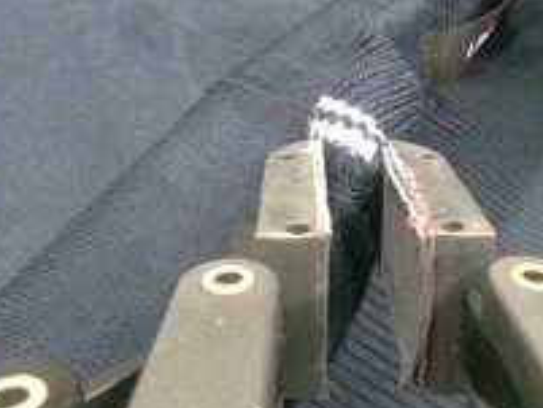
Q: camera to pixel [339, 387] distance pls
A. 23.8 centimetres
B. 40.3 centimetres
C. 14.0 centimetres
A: C.
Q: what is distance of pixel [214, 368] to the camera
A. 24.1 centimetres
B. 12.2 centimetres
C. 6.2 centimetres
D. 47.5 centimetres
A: C.
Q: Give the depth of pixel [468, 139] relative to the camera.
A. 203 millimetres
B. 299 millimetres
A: A.
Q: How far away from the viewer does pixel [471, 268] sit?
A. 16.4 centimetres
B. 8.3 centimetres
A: B.
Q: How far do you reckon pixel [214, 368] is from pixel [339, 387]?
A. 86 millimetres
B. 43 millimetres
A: A.
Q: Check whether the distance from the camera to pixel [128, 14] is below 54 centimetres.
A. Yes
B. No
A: A.
